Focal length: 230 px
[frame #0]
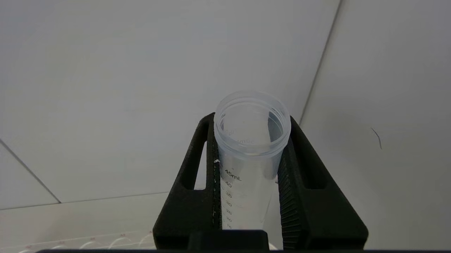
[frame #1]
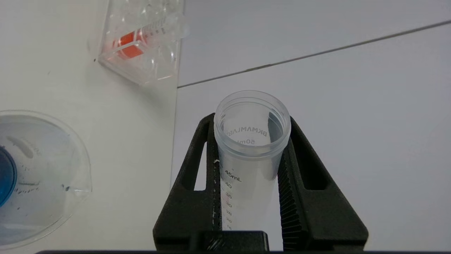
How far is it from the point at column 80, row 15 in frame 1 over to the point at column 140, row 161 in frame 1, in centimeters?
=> 21.6cm
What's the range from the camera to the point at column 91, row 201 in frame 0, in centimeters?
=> 40.0cm
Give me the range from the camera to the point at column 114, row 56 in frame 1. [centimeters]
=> 31.4cm
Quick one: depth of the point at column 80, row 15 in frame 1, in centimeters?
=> 29.5cm
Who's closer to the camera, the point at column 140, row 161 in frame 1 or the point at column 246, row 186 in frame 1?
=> the point at column 246, row 186 in frame 1
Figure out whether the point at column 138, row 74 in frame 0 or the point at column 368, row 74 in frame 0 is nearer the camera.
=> the point at column 368, row 74 in frame 0
